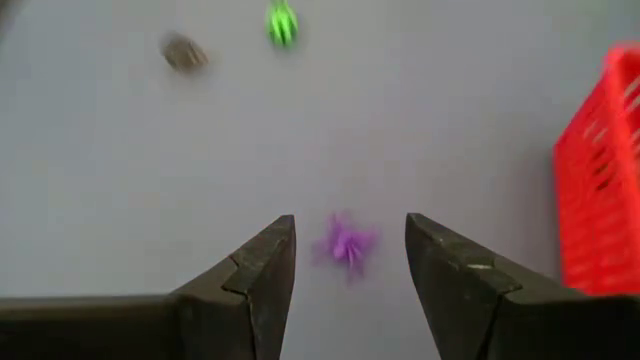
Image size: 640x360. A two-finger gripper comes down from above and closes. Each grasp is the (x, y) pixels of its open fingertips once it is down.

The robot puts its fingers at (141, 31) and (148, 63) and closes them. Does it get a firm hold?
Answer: No

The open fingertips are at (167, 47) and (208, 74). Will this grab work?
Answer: Yes

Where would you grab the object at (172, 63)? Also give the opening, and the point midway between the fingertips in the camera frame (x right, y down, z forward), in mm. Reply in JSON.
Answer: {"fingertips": [[156, 71], [212, 54]], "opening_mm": 37, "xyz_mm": [-85, -76, 210]}

